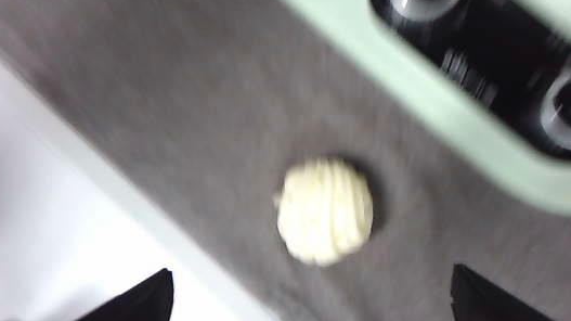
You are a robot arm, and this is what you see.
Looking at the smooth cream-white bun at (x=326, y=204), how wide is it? 50 mm.
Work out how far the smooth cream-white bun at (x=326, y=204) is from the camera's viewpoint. 256 mm.
